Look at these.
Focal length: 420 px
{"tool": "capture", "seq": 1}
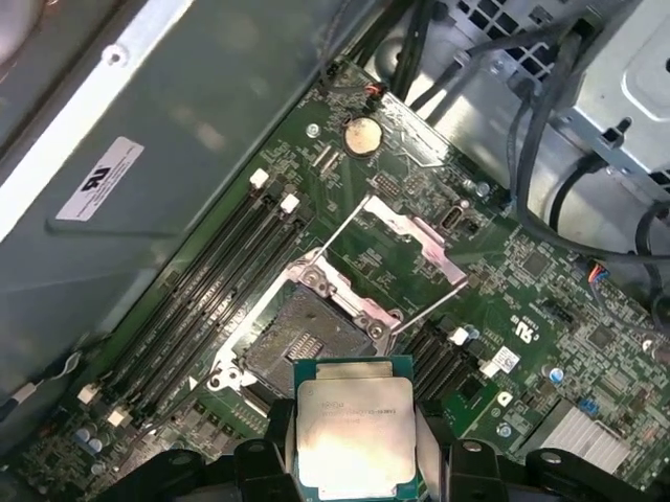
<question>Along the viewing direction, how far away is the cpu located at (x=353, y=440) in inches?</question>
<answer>5.9 inches.</answer>
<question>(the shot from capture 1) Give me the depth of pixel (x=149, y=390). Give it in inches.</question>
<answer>9.1 inches.</answer>
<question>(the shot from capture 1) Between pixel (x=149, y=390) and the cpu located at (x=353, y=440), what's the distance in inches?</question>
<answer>5.4 inches.</answer>
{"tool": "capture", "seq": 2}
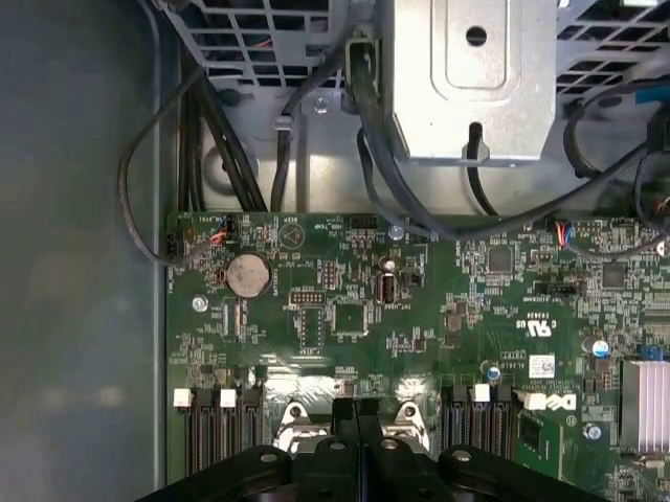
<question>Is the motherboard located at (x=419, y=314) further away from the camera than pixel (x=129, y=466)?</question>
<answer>Yes.</answer>
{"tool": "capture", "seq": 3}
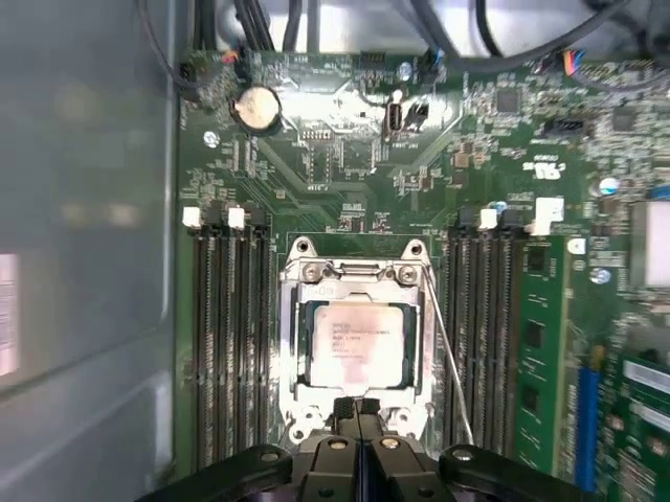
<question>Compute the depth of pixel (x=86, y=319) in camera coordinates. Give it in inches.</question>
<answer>5.3 inches.</answer>
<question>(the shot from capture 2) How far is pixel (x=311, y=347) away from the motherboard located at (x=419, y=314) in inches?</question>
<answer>2.1 inches.</answer>
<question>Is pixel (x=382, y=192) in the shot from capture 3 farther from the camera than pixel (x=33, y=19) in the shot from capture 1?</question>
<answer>Yes.</answer>
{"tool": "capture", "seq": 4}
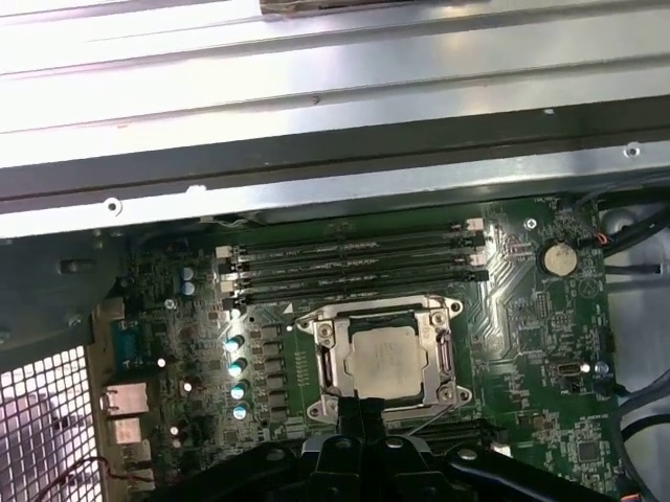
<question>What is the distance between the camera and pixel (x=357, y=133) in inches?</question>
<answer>4.2 inches.</answer>
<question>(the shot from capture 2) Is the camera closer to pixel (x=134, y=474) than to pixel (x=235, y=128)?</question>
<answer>Yes.</answer>
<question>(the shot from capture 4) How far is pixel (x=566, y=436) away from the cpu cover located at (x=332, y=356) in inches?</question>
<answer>6.1 inches.</answer>
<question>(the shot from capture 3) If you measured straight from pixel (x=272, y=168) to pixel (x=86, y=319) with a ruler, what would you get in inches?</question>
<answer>4.2 inches.</answer>
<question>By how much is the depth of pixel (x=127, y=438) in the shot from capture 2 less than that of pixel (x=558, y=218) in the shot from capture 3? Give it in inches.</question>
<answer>1.5 inches.</answer>
